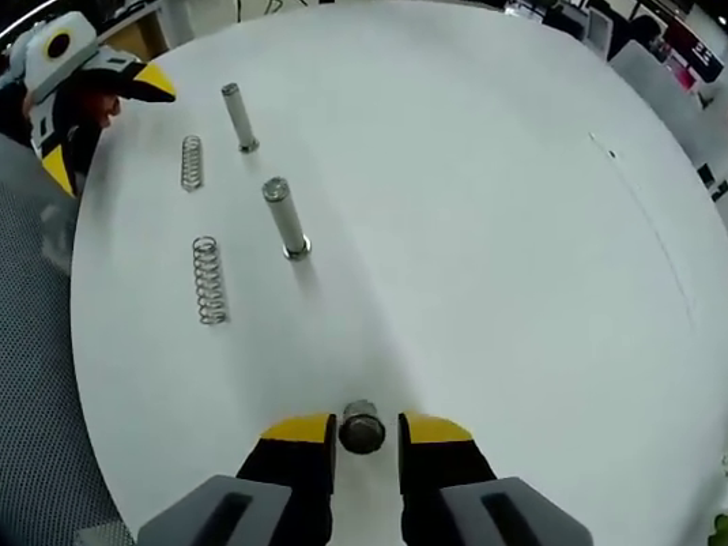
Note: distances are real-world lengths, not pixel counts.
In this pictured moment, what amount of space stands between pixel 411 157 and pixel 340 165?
53 mm

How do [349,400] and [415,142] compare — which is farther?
[415,142]

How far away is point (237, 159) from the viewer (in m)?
0.195

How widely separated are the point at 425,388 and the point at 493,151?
19.5 cm

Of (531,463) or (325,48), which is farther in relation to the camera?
(325,48)

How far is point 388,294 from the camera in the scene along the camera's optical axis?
16.0 centimetres

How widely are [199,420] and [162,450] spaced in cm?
3.8

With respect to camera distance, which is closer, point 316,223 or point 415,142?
point 316,223

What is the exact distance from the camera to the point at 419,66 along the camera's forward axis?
0.864 ft

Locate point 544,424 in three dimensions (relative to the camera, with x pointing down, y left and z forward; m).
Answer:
(0.090, -0.112, 0.133)

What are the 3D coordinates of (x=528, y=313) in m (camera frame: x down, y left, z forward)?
(0.024, -0.104, 0.160)

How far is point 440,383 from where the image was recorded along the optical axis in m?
0.143

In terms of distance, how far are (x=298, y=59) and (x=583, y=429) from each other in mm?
436

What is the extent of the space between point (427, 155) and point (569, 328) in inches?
6.35

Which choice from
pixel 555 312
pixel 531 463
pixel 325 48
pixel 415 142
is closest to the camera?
pixel 531 463

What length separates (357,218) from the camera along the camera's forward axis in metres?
0.178

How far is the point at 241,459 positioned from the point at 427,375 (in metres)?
0.112

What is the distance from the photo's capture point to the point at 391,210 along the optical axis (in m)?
0.182

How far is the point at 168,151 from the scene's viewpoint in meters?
0.202

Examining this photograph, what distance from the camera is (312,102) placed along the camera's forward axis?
0.735 ft

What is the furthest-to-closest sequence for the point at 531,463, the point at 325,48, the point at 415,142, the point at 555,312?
the point at 325,48 > the point at 415,142 > the point at 555,312 > the point at 531,463

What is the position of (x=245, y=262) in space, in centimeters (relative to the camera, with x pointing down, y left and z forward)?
(-0.7, 7.1, 16.4)

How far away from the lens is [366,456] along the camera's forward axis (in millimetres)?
126
